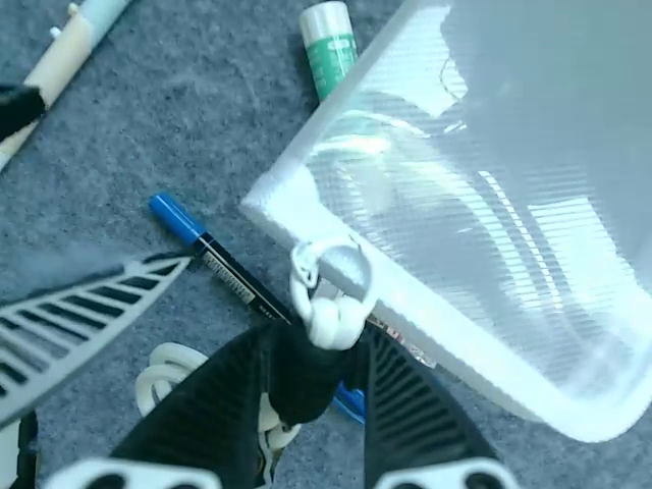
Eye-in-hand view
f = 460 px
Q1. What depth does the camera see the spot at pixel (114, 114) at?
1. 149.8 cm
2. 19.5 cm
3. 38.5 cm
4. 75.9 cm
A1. 2

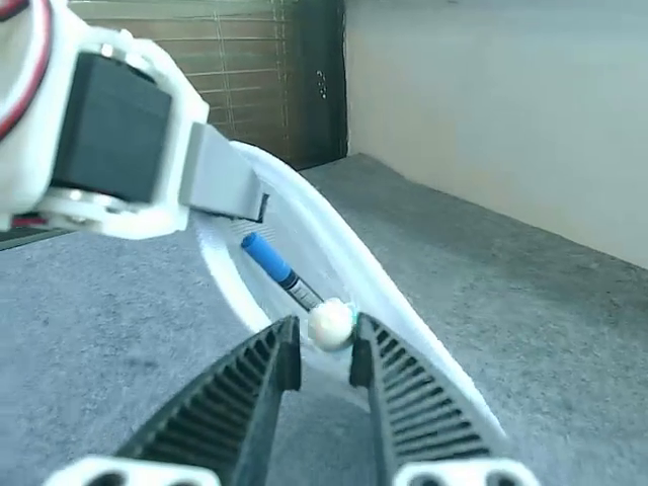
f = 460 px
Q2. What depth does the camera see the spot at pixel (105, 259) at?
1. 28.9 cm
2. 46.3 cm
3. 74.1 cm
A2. 2

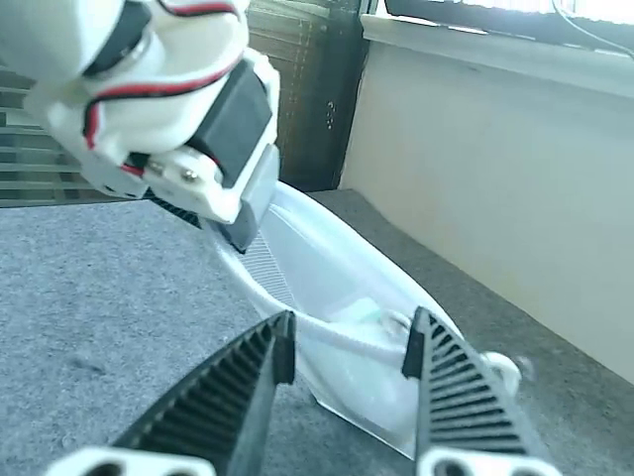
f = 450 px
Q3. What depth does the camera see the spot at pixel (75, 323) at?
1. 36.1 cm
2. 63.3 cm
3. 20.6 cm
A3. 1

